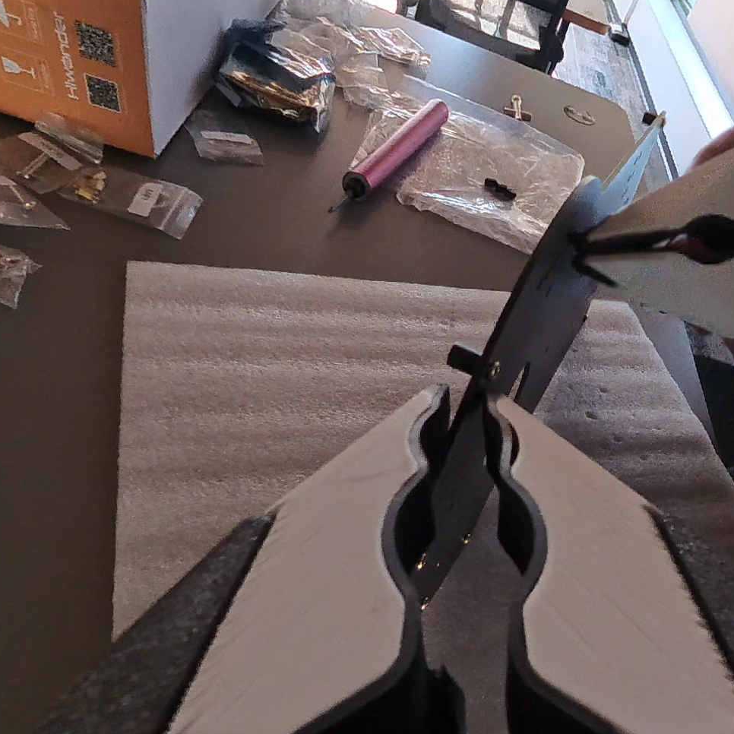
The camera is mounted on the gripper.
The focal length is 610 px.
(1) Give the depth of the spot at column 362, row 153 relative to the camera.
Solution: The distance from the camera to the spot at column 362, row 153 comes out to 0.5 meters.
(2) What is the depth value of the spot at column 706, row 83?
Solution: From where the picture was taken, the spot at column 706, row 83 is about 3.5 meters away.
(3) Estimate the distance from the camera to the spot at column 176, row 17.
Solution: The range from the camera to the spot at column 176, row 17 is 0.4 meters.
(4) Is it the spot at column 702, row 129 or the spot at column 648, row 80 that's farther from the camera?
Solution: Seen from the camera, of the spot at column 702, row 129 and the spot at column 648, row 80 the further one is the spot at column 648, row 80.
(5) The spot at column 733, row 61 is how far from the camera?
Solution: The depth of the spot at column 733, row 61 is 3.2 meters.
